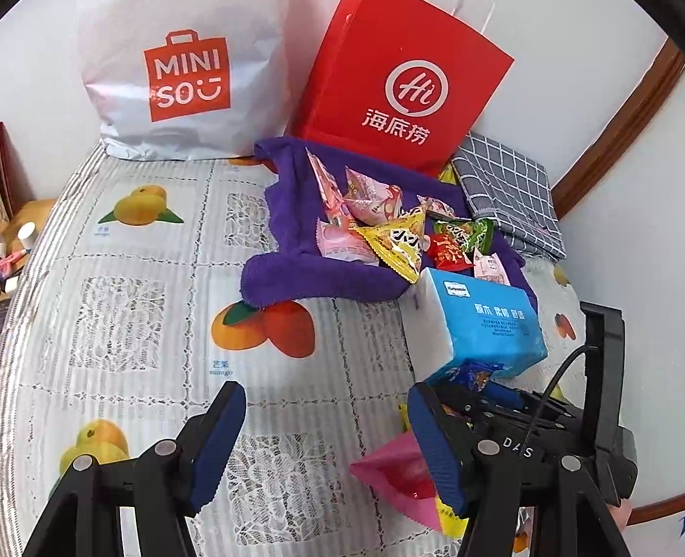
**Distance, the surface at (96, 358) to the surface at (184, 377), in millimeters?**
About 71 mm

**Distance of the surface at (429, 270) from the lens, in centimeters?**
About 26.0 cm

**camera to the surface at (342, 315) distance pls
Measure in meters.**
About 0.267 m

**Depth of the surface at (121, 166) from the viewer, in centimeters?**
About 27.7 cm

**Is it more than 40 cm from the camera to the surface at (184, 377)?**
No

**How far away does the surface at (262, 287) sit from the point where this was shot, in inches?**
About 9.2 in

